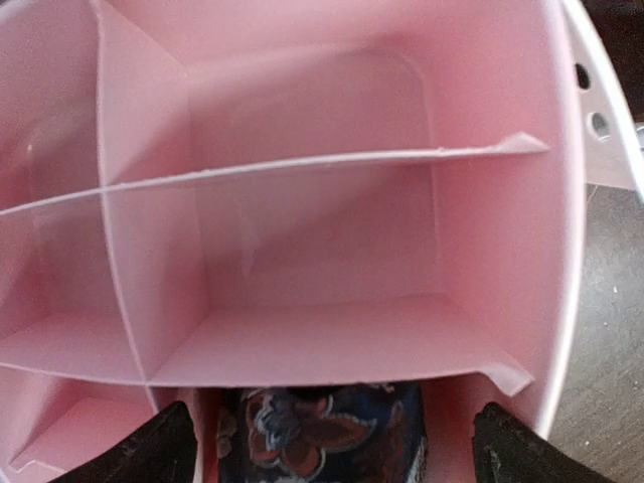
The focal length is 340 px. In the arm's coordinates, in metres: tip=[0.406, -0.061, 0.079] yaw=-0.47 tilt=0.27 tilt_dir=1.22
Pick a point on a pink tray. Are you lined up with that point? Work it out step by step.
Pink tray: pixel (252, 196)
Where the gripper would land: (338, 340)
Error right in the image ≈ -0.039 m
Error up in the image ≈ 0.068 m
Image right, in the arm's axes = (cos(yaw), sin(yaw)) = (cos(-0.47), sin(-0.47)) = (0.892, -0.453)
Image up, in the arm's axes = (-sin(yaw), cos(yaw)) = (0.453, 0.892)
Move = error right × image right + error up × image up = -0.039 × (0.892, -0.453) + 0.068 × (0.453, 0.892) = (-0.004, 0.078) m
New position = tip + move = (0.406, -0.061) + (-0.004, 0.078) = (0.402, 0.017) m
Length of the move = √((-0.004)² + 0.078²) = 0.078 m
Lined up (within 0.02 m)? 0.078 ≥ 0.02, so no
